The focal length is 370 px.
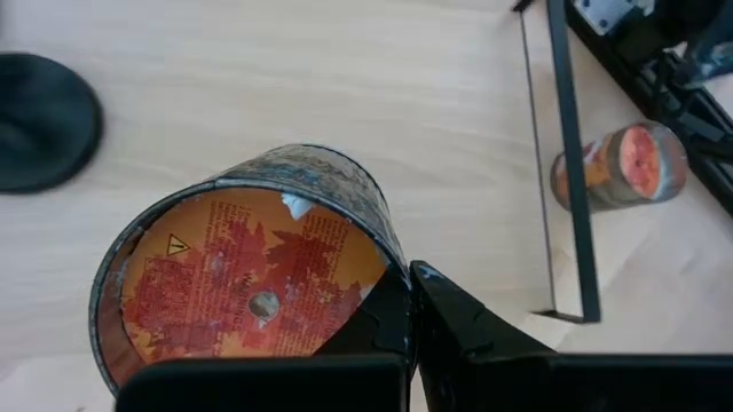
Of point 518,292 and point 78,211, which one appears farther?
point 518,292

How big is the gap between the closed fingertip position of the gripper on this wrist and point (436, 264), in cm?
10.5

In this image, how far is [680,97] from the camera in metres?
0.42

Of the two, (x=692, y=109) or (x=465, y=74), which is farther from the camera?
(x=692, y=109)

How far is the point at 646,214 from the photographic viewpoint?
1.398 feet

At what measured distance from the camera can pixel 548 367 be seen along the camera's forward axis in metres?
0.04

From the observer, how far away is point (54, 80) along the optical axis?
175 millimetres

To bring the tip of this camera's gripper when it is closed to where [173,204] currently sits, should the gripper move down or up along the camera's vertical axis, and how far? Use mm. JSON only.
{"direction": "up", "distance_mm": 20}

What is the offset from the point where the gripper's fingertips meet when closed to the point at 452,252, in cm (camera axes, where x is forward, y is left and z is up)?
(10.3, -3.8, -0.5)

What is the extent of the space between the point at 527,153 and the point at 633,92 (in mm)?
310

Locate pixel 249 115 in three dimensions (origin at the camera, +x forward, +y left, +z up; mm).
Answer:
(202, 66, 52)

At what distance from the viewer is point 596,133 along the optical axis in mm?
426

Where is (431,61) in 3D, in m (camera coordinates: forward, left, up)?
(0.229, -0.038, 0.092)

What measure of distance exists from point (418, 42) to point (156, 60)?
0.492ft

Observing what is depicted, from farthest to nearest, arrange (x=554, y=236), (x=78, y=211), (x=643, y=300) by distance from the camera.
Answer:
(x=643, y=300), (x=554, y=236), (x=78, y=211)

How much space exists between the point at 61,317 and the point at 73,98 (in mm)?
103

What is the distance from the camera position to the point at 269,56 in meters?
0.21

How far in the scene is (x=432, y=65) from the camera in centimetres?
22.8

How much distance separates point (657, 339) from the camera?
40.4 centimetres

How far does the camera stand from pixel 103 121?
186 millimetres

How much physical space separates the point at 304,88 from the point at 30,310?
17.0cm

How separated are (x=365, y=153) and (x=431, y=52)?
0.08m

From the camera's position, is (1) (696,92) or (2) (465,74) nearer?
(2) (465,74)

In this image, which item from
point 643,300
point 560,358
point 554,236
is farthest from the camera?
point 643,300

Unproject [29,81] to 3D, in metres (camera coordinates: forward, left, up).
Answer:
(0.172, 0.160, 0.060)

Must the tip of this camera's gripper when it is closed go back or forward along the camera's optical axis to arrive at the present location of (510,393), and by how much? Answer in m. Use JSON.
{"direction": "back", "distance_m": 0.065}

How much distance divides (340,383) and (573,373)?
0.88 inches
